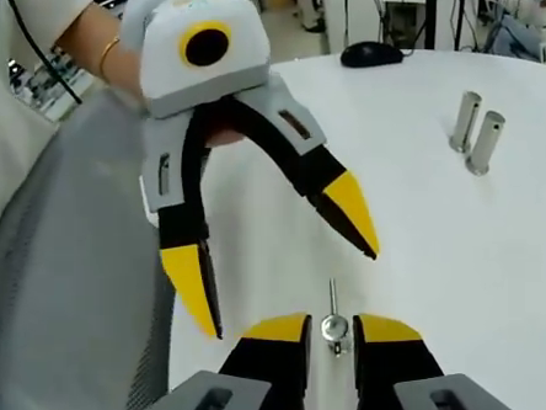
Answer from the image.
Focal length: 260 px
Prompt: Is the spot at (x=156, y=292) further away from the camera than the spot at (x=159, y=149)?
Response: Yes.

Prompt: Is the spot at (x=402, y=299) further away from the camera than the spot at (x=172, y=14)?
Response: Yes.

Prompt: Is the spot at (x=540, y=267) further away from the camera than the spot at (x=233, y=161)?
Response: No.

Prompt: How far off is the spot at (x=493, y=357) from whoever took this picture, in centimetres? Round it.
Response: 11 cm.

